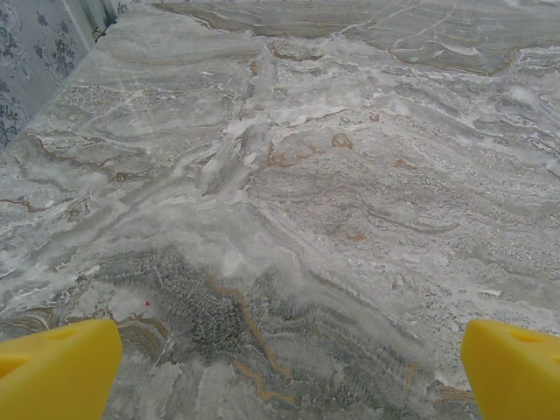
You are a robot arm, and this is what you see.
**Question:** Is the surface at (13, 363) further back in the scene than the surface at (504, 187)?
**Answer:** nope

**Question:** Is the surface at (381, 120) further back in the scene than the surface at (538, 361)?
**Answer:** yep

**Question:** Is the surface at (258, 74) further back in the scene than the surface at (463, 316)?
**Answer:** yep

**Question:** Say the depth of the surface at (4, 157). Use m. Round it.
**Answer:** 0.24 meters

